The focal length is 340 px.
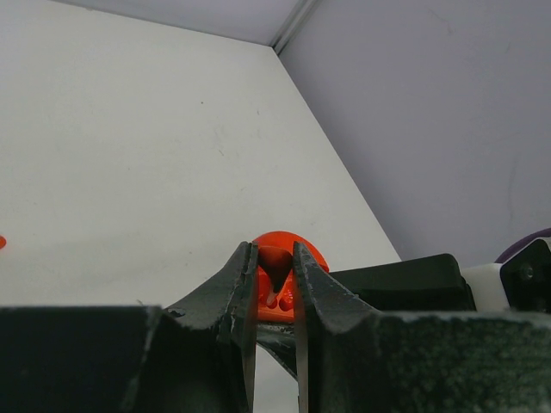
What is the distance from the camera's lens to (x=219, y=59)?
2.147 ft

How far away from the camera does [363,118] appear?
71.2cm

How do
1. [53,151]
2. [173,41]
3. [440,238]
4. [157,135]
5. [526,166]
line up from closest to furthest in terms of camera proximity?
[53,151], [157,135], [526,166], [173,41], [440,238]

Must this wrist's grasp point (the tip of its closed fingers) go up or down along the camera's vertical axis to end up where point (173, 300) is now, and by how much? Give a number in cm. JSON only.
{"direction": "down", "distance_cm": 8.3}

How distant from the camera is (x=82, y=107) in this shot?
43.1 cm

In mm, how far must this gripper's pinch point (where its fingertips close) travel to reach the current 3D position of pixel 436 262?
106

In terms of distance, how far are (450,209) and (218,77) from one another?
0.496m

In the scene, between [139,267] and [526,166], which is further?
[526,166]

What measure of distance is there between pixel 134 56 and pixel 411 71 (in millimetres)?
488

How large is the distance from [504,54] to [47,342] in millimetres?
677

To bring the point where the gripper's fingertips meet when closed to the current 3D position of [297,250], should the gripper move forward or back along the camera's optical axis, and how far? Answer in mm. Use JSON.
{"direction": "back", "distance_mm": 18}

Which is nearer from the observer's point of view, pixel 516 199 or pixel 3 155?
pixel 3 155

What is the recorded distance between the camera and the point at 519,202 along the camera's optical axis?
1.788 feet

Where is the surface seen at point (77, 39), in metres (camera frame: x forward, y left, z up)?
(0.482, 0.286, 0.247)

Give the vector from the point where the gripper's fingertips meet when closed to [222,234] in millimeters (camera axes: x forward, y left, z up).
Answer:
(307, 72, -15)

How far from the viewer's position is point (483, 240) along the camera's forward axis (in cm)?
59.1

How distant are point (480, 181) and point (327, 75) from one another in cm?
39.1

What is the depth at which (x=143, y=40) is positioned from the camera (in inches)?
21.98

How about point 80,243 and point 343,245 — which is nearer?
point 80,243

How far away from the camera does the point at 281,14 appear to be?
2.479 feet

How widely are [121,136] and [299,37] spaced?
21.05 inches

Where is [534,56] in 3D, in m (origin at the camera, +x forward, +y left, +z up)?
(0.503, -0.389, 0.231)

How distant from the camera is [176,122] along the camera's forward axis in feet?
1.672

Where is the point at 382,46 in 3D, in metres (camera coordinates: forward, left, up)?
(0.658, -0.210, 0.322)

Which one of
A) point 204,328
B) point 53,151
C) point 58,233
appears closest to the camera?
point 204,328

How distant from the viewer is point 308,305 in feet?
0.268

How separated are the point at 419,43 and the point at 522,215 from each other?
1.147 feet
